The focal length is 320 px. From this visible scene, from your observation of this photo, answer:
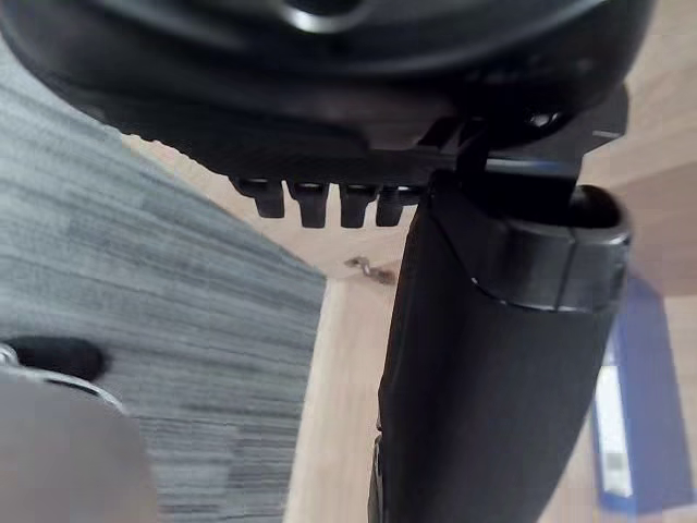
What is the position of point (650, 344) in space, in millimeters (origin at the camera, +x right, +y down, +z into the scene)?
(391, 90, 434)

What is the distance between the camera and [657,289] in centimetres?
50.2

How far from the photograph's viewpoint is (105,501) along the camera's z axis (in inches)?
4.35

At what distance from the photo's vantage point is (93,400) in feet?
0.444

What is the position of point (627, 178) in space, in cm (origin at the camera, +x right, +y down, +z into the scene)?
(25.3, -9.5, 30.5)

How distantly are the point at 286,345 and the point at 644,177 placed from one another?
1.929ft

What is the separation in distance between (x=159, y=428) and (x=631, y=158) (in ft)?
2.241

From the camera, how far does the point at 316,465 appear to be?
0.584 meters

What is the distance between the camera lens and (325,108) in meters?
0.047

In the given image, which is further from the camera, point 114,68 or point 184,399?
point 184,399

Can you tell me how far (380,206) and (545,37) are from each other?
0.103m

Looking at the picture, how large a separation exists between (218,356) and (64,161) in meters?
0.385

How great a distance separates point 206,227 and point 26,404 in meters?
0.540

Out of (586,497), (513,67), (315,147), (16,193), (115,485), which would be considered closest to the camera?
(513,67)

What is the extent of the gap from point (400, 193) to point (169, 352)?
54.7 cm

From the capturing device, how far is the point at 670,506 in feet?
1.232

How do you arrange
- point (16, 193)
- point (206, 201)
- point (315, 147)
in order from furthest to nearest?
point (206, 201), point (16, 193), point (315, 147)

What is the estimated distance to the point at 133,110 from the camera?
4.8 cm

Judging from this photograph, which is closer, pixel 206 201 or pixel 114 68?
pixel 114 68

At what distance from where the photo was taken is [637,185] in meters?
0.311

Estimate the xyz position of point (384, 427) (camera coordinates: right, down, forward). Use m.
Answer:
(0.005, 0.029, 0.063)

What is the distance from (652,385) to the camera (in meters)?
0.407

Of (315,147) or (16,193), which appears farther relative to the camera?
(16,193)
